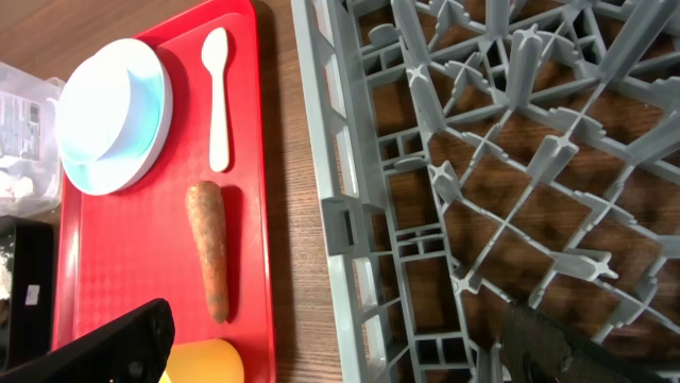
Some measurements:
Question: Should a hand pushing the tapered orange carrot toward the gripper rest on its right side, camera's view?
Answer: no

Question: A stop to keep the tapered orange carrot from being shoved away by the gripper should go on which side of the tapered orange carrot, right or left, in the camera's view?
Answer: left

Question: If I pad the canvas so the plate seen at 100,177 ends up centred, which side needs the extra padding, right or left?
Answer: left

